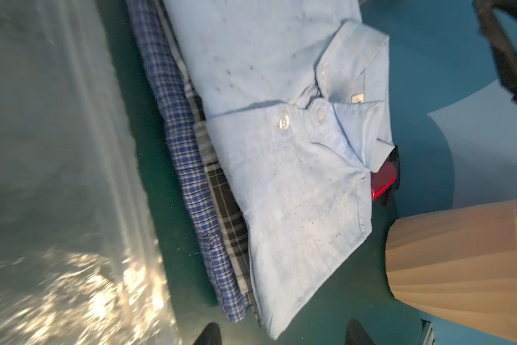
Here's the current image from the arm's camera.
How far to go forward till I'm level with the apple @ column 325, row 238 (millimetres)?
No apple in this image
